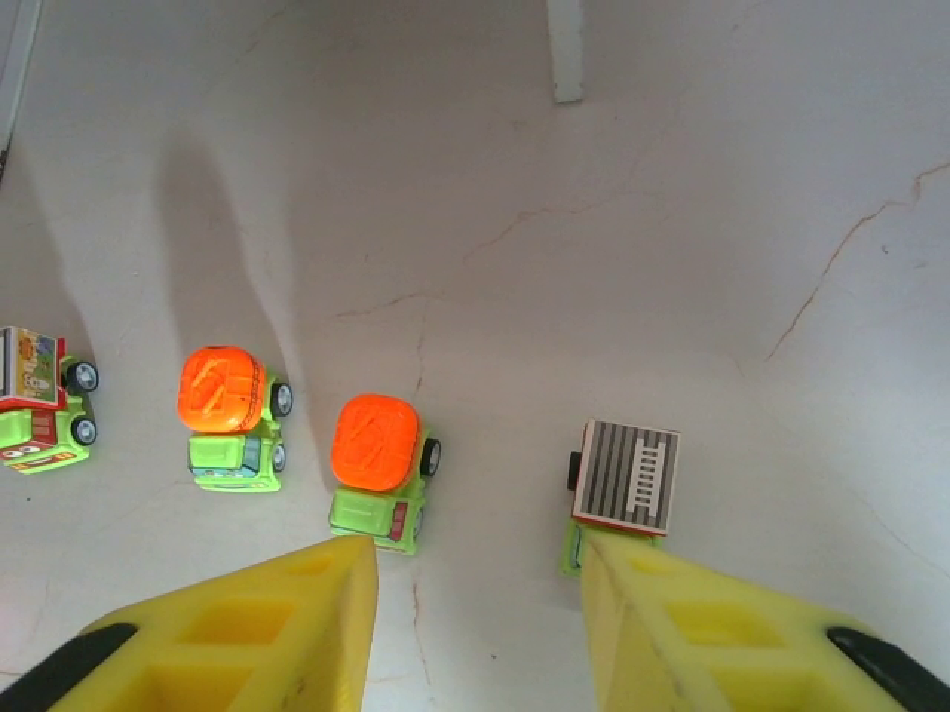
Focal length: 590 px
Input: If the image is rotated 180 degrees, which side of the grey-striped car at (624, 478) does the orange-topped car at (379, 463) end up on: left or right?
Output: Right.
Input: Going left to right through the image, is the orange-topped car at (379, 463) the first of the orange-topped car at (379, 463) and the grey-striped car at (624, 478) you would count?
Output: Yes.
